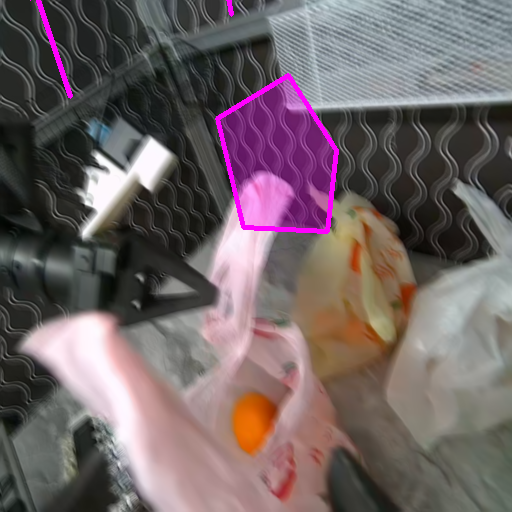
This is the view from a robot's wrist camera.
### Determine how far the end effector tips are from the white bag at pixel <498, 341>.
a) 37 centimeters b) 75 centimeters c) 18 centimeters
a) 37 centimeters

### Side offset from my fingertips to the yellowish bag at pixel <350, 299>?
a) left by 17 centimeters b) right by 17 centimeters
b) right by 17 centimeters

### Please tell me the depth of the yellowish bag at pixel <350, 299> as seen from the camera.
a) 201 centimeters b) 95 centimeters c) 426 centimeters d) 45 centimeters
d) 45 centimeters

